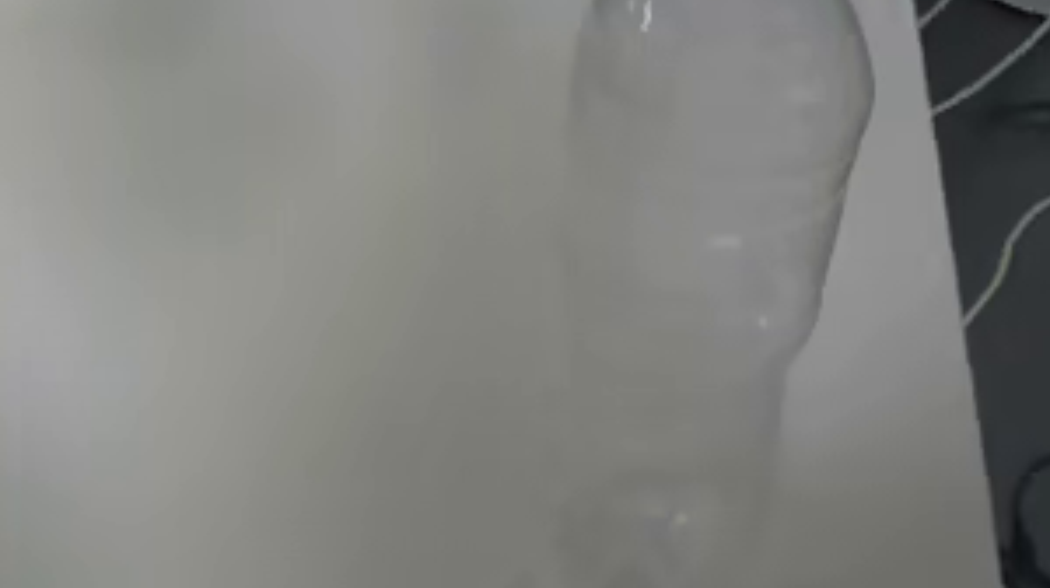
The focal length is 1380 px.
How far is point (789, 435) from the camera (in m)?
0.440
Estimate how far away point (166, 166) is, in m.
0.511
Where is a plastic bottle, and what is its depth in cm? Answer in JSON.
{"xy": [722, 106], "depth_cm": 27.1}
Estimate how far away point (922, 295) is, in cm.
50.0
